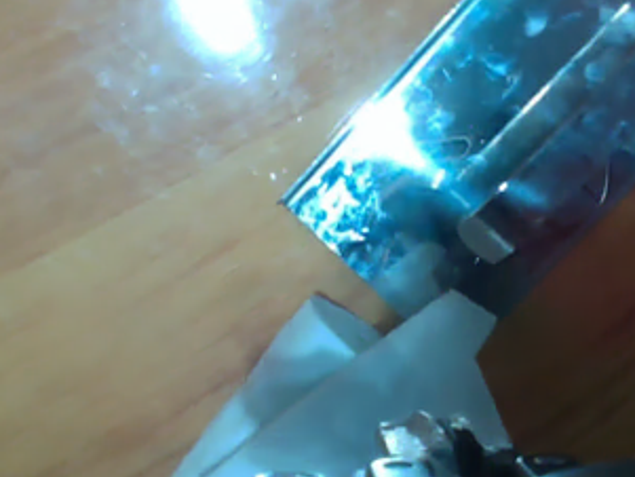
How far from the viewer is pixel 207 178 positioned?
387 millimetres

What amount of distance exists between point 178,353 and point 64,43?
0.442 feet

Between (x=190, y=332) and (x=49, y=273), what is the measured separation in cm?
6.3

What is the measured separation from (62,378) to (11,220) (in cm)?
7.0

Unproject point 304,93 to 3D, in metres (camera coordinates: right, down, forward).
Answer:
(-0.005, -0.058, 0.383)

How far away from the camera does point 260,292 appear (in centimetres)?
39.4

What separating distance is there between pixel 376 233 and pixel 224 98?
0.082 meters

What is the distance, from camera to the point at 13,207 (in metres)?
0.386

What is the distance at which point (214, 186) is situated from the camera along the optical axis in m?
0.387

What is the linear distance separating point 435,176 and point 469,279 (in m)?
0.045

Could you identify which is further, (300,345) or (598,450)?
(598,450)

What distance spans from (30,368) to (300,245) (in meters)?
0.125

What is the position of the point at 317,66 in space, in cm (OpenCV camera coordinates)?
(0.0, -6.9, 38.1)

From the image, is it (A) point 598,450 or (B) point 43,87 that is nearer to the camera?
(B) point 43,87

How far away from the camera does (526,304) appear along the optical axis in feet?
1.307

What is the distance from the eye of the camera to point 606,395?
15.95 inches

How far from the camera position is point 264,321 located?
0.396 metres

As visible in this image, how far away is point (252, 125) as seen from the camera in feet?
1.260

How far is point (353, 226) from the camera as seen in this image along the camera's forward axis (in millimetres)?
389

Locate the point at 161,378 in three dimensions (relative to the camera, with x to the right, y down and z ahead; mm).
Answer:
(-66, 59, 398)
